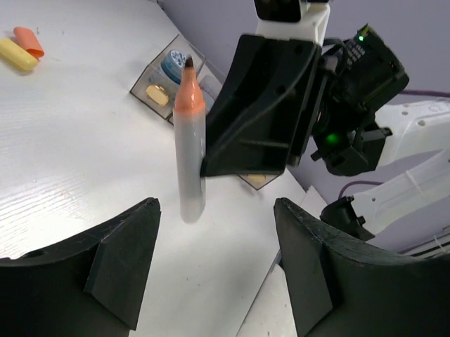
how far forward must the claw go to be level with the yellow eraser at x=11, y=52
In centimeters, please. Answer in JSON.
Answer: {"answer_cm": 23.7}
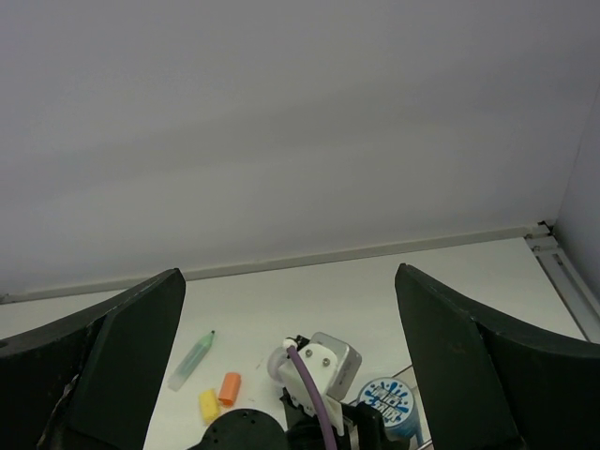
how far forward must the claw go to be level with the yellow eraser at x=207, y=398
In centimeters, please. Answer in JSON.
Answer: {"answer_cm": 6.8}
